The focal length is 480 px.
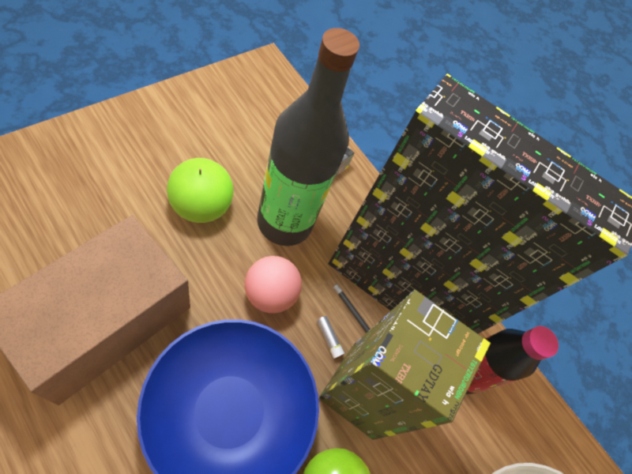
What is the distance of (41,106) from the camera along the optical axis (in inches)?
61.12

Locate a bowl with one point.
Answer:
(228,403)

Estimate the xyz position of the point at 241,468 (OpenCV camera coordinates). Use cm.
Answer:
(-7.7, 23.7, 49.2)

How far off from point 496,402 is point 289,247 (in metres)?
0.32

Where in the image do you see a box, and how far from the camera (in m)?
[406, 370], 0.376 m

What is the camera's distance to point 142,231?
49.7cm

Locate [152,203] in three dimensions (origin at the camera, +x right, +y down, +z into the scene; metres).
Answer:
(-0.210, -0.043, 0.613)

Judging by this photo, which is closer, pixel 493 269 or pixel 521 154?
pixel 521 154

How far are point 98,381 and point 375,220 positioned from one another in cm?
34.0

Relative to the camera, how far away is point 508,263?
42.2 centimetres

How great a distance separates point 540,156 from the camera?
0.37 metres

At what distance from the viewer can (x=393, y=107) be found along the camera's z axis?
1.87 metres

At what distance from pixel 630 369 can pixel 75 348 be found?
67.46 inches

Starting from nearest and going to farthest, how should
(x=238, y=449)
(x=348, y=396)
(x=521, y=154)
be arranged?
(x=521, y=154)
(x=348, y=396)
(x=238, y=449)

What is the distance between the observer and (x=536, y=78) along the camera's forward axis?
2.12 metres

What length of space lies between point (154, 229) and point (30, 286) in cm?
17.2

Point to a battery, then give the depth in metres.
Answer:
(330, 337), 0.569 metres

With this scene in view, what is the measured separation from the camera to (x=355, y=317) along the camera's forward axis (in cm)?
59.6

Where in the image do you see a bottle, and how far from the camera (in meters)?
(308, 146), 0.450 meters

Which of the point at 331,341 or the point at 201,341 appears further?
the point at 331,341

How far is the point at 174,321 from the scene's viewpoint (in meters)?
0.55
